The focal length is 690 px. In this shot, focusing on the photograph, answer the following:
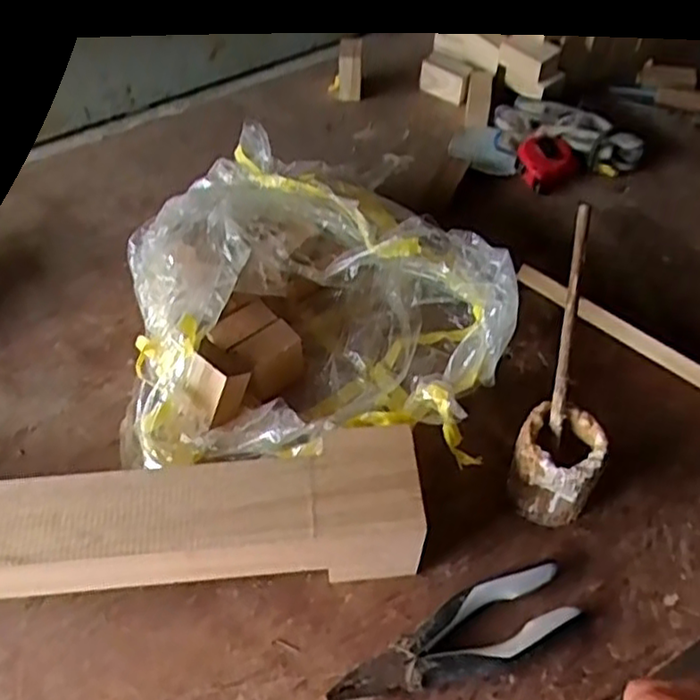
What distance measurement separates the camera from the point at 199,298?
60.5 cm

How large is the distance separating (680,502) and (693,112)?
17.54 inches

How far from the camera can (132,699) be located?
0.505 m

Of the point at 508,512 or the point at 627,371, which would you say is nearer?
the point at 508,512

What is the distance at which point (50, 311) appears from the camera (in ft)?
2.352

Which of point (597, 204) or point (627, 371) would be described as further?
point (597, 204)

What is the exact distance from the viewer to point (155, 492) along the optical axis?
1.616ft

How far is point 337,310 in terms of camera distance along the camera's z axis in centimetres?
69.6

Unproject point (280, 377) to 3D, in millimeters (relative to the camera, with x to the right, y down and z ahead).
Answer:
(-63, 25, 628)

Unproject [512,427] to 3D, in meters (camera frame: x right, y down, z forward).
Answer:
(0.147, 0.070, 0.624)

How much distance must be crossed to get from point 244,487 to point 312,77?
1.998 feet

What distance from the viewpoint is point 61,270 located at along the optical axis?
2.457 feet

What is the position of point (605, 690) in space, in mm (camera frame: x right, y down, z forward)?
(184, 245, 497)

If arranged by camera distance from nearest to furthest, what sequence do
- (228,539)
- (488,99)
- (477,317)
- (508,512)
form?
(228,539) → (508,512) → (477,317) → (488,99)

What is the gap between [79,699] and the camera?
505 millimetres

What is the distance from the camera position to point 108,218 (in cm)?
79.0

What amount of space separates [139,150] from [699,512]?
2.371 feet

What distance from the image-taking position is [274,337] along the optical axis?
618 mm

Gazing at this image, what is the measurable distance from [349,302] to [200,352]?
17.4cm

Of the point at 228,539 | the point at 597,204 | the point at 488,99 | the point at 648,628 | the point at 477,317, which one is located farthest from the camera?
the point at 488,99

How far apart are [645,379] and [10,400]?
0.601m

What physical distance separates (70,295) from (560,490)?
20.69 inches
